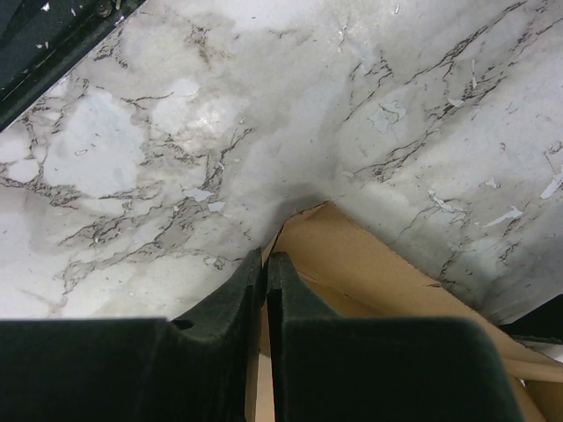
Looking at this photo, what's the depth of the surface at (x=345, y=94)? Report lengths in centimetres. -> It's 14.4 cm away.
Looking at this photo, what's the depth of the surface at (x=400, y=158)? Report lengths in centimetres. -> It's 16.2 cm away.
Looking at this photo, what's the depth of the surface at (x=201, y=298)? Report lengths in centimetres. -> It's 21.5 cm away.
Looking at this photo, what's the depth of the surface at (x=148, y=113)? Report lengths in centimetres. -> It's 14.6 cm away.
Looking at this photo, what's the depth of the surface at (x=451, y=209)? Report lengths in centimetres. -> It's 18.0 cm away.
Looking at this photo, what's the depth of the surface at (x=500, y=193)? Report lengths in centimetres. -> It's 17.5 cm away.
